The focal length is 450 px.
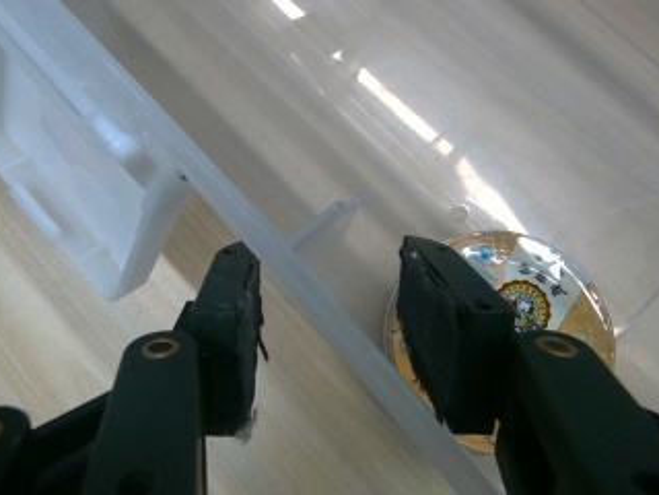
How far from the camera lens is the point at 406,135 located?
0.603ft

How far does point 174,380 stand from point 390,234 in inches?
4.94

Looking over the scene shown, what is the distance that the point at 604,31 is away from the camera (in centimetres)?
20.0

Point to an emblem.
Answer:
[524,300]

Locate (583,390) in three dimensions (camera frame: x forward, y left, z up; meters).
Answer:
(0.064, -0.034, -0.020)

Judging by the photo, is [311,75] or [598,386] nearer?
[598,386]

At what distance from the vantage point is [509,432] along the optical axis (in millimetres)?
73

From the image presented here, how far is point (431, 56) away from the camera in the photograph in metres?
0.192

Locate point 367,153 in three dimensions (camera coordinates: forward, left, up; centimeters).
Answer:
(18.1, -1.5, 3.8)

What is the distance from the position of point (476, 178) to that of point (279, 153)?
79mm

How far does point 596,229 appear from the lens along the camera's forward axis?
182 millimetres

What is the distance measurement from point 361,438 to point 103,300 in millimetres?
108

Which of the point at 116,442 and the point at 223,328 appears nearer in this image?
the point at 116,442

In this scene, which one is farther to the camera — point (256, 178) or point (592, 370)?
point (256, 178)

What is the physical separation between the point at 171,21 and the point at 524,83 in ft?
0.496

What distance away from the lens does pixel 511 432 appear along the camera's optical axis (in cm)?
7.2

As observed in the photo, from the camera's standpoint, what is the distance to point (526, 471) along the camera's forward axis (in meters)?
0.068

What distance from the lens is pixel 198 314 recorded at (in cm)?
7.2
